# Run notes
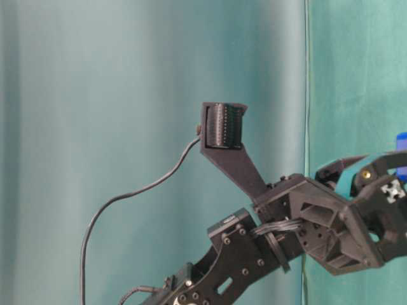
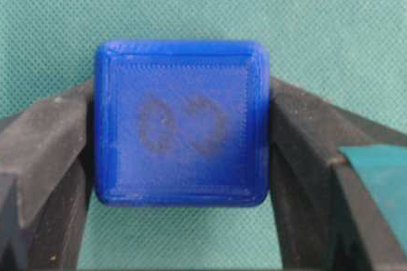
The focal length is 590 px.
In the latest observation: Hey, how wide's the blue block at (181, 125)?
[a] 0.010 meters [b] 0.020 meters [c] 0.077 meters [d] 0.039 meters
[d] 0.039 meters

